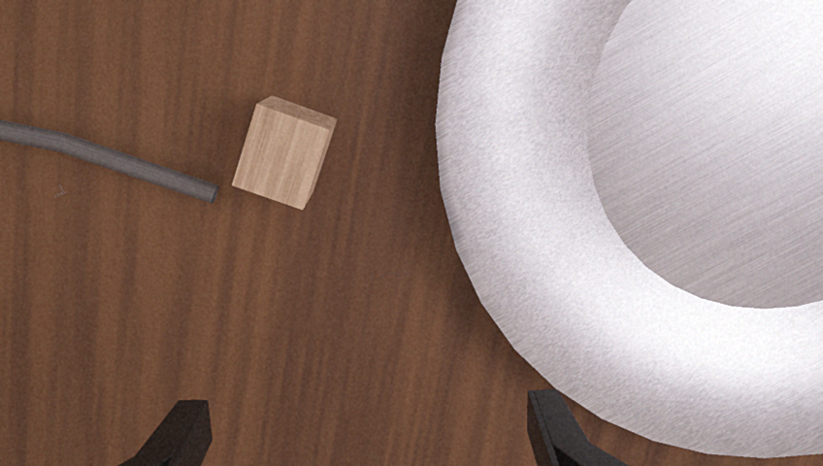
the block @ x=283, y=151 or the plate @ x=647, y=207 closer to end-of-arm tool: the block
end effector aim correction toward the point at x=485, y=183: 0.031 metres to the right; 0.035 metres up
end effector lateral offset to the point at x=756, y=415: 0.117 metres to the right
wrist-cam TCP alignment to the point at x=667, y=3: 0.081 metres to the right; 0.084 metres up
the point at x=485, y=183 along-axis distance ahead of gripper: 0.067 metres
